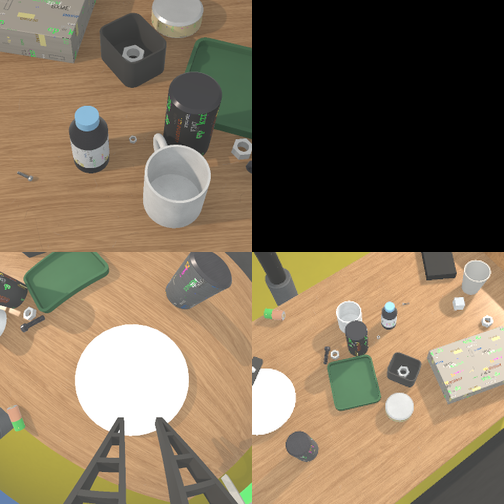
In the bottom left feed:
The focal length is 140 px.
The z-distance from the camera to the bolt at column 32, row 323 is twenty-two centimetres.
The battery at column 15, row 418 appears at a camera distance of twenty-four centimetres.
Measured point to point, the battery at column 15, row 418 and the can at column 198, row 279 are forty-three centimetres apart.
